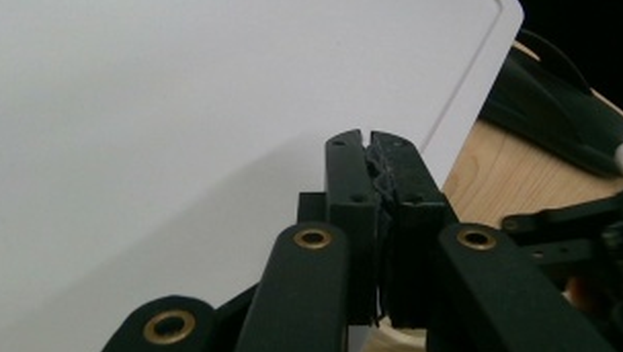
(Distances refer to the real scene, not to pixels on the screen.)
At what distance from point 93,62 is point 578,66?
51.8 centimetres

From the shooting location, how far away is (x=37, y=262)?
0.420 feet

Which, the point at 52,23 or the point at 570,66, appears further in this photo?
the point at 570,66

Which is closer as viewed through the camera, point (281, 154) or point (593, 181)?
point (281, 154)

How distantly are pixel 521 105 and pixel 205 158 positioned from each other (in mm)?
313

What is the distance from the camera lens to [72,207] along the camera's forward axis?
0.143 metres

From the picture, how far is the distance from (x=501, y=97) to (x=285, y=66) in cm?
25.8

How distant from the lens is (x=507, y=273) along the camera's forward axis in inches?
2.59

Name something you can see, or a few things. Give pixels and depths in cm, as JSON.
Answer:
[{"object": "board", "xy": [142, 72], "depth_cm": 17.9}]

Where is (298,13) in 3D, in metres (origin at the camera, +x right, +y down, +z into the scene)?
(-0.006, -0.078, 0.211)

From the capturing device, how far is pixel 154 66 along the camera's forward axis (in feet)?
0.596

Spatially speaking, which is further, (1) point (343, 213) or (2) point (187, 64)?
(2) point (187, 64)

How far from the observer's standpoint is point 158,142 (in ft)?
0.549

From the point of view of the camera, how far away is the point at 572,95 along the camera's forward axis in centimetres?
41.5

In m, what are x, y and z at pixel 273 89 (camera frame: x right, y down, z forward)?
(-0.016, -0.037, 0.189)

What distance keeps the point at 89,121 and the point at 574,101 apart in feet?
1.359

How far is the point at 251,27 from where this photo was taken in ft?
0.662

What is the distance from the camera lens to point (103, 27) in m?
0.185
